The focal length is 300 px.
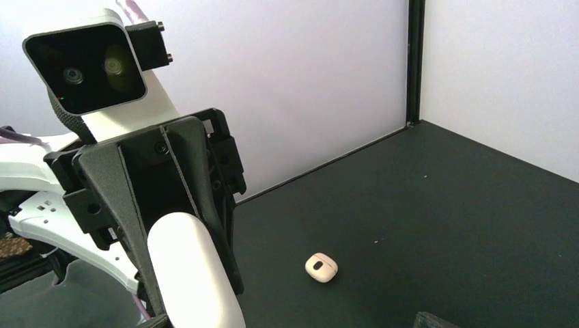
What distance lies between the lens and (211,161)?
0.193 m

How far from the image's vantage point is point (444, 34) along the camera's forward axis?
736mm

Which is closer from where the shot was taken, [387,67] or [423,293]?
[423,293]

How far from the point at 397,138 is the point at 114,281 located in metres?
0.773

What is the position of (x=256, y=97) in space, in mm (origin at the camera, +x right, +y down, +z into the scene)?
(-71, -161, 703)

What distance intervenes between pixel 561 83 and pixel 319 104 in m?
0.488

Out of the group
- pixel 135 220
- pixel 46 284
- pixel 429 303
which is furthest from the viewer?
pixel 46 284

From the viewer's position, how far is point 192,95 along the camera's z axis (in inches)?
25.11

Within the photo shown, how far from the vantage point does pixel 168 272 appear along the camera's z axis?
0.115 meters

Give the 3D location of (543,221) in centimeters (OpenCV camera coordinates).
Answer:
(45.5, 10.0, 51.7)

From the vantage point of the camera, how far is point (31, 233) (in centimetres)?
38.7

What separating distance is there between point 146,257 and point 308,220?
0.524m

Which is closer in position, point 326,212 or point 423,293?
point 423,293

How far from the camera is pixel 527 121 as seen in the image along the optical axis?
625mm

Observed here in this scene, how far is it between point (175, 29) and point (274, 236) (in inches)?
18.00

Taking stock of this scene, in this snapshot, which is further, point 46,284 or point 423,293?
point 46,284

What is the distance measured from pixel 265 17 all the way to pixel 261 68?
10.7 centimetres

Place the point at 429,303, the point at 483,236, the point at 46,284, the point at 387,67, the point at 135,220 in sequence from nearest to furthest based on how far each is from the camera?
the point at 135,220 < the point at 429,303 < the point at 483,236 < the point at 46,284 < the point at 387,67

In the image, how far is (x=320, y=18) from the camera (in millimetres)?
686

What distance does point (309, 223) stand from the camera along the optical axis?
63.2cm

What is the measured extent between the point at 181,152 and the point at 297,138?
64.9cm

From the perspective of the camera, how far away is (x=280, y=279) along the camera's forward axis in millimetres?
530

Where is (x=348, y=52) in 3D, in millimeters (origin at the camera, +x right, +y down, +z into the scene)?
(160, -289, 755)
